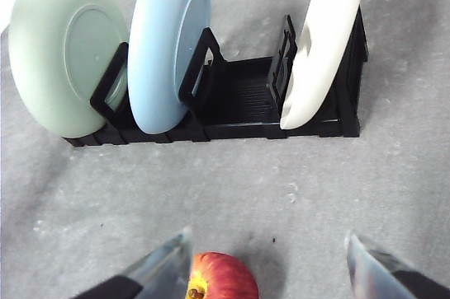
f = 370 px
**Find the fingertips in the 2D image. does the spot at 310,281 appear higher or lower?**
The spot at 310,281 is lower in the 2D image.

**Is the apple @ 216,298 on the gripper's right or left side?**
Easy: left.

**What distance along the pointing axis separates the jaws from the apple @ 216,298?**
102 millimetres from the fingertips.

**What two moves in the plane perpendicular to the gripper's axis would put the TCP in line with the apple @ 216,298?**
Go 39 millimetres left and 112 millimetres down.

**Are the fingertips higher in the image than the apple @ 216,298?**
Yes.

